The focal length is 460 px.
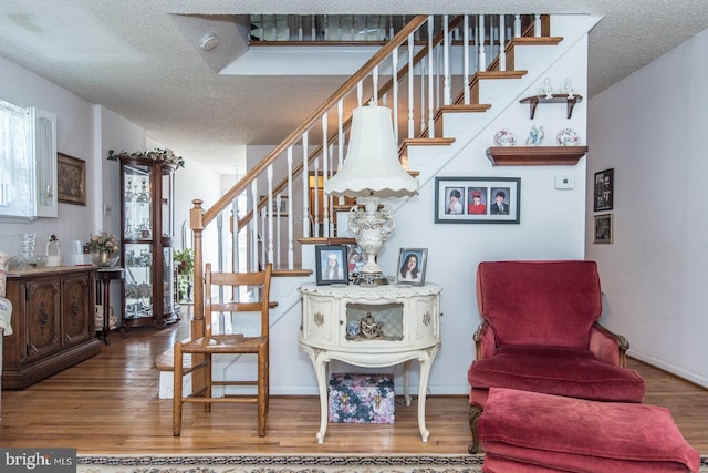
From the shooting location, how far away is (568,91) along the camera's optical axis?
310cm

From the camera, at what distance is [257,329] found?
3.20 m

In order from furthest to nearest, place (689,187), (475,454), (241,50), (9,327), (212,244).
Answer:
(212,244)
(241,50)
(689,187)
(9,327)
(475,454)

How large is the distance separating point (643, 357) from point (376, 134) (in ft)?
11.1

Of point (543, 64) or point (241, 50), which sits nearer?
point (543, 64)

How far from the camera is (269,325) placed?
316 cm

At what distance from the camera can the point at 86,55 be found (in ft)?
12.7

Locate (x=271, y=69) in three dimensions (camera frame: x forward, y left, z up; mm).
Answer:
(4402, 788, 1597)

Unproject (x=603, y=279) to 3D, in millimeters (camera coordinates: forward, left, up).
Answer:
(4820, -2612, -452)

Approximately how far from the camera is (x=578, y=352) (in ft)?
8.33

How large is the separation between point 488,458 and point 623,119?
402 cm

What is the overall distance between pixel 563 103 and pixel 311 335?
2.31 m

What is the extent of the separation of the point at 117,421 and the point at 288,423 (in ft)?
3.44

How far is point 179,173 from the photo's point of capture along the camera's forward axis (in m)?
8.52

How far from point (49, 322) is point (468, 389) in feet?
11.2

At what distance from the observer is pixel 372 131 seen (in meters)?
2.63

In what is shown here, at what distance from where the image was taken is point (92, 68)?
13.6 ft

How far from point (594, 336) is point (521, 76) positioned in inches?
70.3

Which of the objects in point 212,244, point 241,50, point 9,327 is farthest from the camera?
point 212,244

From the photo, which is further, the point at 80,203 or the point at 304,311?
the point at 80,203

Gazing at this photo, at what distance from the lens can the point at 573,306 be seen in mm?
2721

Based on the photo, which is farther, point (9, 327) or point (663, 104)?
point (663, 104)

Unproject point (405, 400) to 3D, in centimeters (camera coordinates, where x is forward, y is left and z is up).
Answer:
(310, -35, -110)
